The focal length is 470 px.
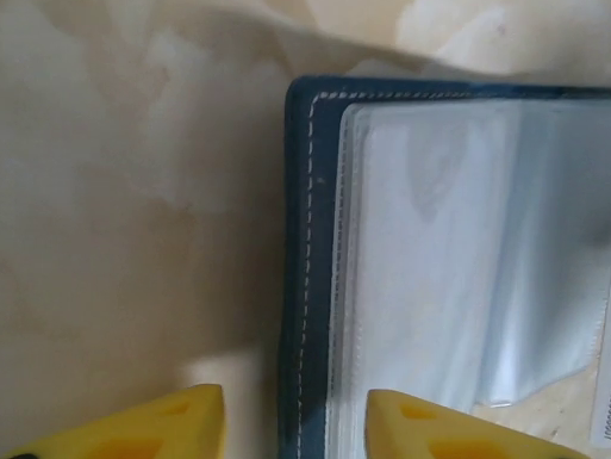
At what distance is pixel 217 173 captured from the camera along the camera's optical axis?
9.0 centimetres

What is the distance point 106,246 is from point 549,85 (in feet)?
0.429

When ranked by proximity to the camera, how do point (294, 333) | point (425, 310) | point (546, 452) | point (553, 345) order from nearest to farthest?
point (546, 452), point (294, 333), point (425, 310), point (553, 345)

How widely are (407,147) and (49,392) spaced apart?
8.2 centimetres

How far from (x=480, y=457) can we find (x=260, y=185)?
6.2 cm

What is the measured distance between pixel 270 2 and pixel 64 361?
76 mm

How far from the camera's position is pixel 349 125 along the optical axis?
0.082 m

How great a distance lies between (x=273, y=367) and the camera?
0.362 feet

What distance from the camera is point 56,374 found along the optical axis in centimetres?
8.2

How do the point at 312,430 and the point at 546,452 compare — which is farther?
the point at 312,430

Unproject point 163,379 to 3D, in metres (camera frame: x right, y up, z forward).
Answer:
(-0.029, -0.031, 0.095)

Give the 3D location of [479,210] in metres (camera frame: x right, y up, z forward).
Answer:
(0.043, 0.005, 0.118)

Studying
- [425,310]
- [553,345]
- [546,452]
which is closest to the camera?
[546,452]

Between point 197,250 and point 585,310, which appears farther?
point 585,310

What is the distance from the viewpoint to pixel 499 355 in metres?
0.146

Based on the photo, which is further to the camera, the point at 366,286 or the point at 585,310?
the point at 585,310

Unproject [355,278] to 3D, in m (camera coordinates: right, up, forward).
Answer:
(0.010, -0.010, 0.092)

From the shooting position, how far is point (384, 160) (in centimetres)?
9.0

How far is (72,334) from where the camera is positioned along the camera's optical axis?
0.082 metres

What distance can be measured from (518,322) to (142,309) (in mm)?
114

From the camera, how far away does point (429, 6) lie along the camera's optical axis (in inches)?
4.29

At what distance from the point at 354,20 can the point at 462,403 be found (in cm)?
11.0

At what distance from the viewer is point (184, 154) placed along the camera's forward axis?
0.085m
